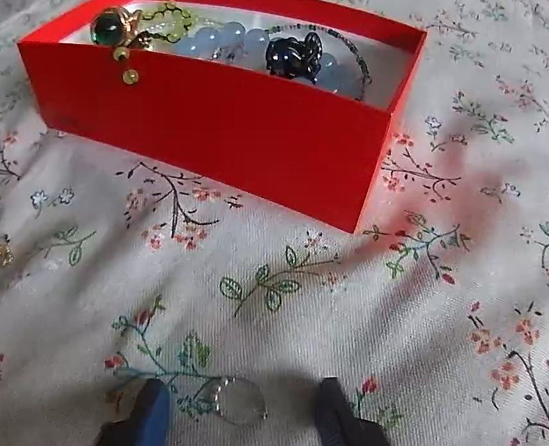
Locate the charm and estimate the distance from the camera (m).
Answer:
[2, 249], 0.144 m

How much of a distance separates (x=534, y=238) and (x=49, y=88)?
0.242 m

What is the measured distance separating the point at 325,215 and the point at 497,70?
0.215 metres

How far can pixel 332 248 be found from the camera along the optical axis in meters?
0.148

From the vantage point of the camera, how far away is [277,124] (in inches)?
5.22

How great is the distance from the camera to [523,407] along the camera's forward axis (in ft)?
0.344

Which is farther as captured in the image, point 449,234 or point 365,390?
point 449,234

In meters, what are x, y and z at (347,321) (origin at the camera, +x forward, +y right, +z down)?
(0.126, 0.025, 0.032)

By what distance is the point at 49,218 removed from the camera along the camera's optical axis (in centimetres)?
15.4

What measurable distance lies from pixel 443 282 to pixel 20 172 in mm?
199

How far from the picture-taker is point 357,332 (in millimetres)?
124

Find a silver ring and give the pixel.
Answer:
(238, 400)

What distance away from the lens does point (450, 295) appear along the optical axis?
0.426 feet

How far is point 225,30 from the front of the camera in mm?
167

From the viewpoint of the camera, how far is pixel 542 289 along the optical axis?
132 mm

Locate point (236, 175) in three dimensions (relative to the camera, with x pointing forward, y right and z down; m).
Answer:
(0.159, -0.015, -0.019)

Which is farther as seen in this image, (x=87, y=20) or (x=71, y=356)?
(x=87, y=20)
